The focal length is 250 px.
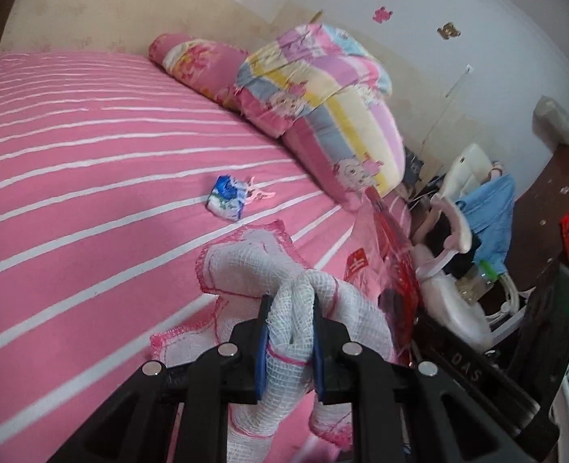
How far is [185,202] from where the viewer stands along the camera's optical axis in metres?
0.34

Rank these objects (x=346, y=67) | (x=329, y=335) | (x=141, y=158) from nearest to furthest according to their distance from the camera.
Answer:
(x=329, y=335) → (x=141, y=158) → (x=346, y=67)

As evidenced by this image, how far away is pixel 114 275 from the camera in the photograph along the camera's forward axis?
20.4 centimetres

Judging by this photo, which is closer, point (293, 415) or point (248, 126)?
point (293, 415)

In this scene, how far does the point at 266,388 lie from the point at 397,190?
1.42 metres

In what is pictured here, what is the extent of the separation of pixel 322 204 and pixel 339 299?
1.731ft

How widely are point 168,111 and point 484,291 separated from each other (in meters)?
1.34

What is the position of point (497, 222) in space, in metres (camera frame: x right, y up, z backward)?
(1.138, 0.062, -0.964)

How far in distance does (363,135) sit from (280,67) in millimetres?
303

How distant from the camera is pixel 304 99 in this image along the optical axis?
0.60 m

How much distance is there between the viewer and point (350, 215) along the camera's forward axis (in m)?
0.67

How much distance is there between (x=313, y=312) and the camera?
10.0 cm

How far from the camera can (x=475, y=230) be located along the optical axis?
0.98 meters

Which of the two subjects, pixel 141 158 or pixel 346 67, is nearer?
pixel 141 158

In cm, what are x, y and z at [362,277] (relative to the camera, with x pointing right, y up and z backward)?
(5.6, -3.3, -16.9)

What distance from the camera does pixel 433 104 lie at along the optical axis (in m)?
1.38

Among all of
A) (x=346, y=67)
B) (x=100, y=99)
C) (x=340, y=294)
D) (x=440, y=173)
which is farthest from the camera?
(x=440, y=173)

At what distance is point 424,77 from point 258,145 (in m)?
1.56

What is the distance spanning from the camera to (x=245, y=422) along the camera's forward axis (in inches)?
3.65

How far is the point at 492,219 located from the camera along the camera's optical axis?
3.156 ft

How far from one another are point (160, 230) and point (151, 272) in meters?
0.07

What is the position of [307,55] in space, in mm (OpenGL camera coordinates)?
(62, 495, -570)
